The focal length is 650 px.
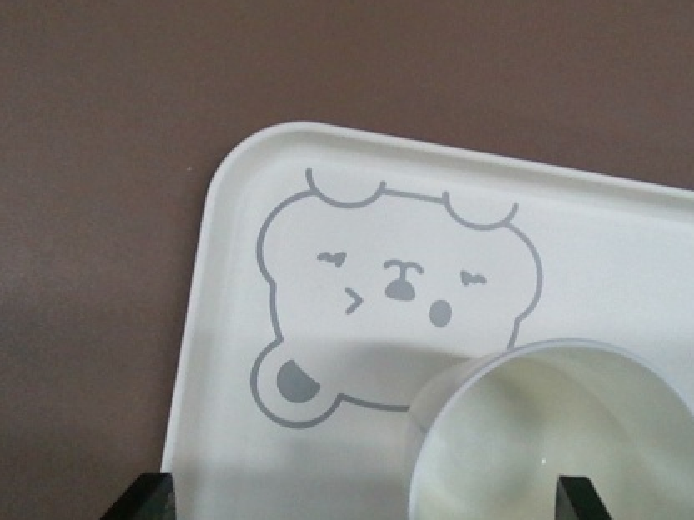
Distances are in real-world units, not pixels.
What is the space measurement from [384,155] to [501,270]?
6.0 centimetres

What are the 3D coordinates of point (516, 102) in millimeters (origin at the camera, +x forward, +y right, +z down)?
(243, 65, -60)

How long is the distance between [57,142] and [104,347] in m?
0.073

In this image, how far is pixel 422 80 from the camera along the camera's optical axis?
0.242 m

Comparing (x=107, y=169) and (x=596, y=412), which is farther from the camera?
(x=107, y=169)

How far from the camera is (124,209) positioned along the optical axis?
0.232m

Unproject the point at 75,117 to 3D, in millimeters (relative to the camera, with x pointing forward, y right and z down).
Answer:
(234, -94, -50)

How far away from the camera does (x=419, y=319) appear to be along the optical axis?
0.230 meters

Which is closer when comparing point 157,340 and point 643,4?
point 157,340

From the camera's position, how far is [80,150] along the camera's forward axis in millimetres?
233

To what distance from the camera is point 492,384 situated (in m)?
0.228

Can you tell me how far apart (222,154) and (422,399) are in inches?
4.40

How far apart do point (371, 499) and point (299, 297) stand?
7.4 cm

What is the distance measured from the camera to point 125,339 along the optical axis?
227 millimetres

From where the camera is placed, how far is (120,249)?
0.230 meters

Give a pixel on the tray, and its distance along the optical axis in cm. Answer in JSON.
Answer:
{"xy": [369, 194], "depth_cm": 23.4}

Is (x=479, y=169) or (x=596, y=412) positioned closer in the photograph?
(x=596, y=412)

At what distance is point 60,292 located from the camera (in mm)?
228
